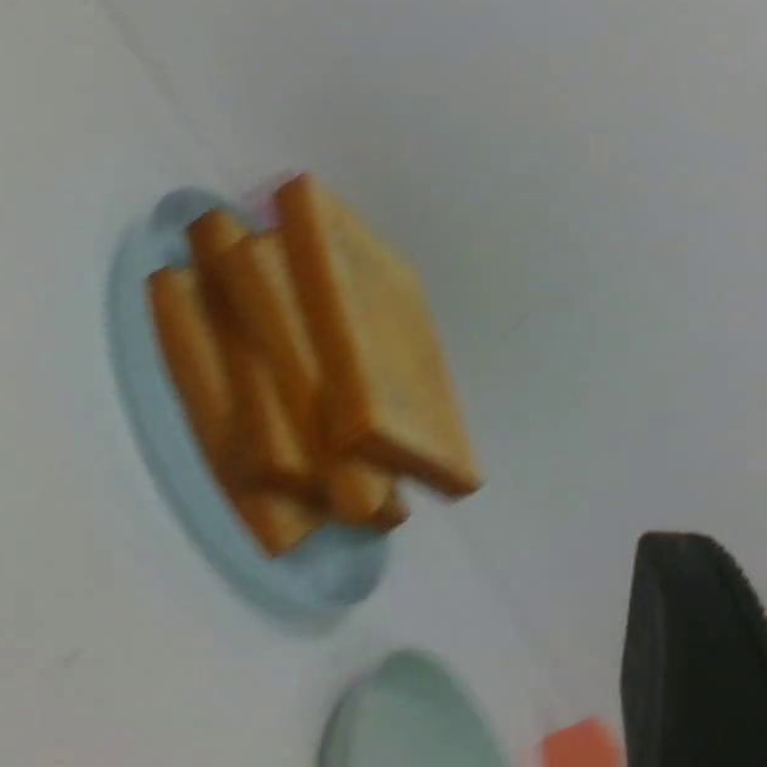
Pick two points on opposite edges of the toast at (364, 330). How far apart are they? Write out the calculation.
Real size ≈ 12.9 cm
Edge pixels: (322, 185), (407, 474)
Apparent size = sqrt((407 - 322)^2 + (474 - 185)^2) = 301 px
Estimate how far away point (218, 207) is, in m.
0.507
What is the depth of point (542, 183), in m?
0.583
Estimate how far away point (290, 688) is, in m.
0.424
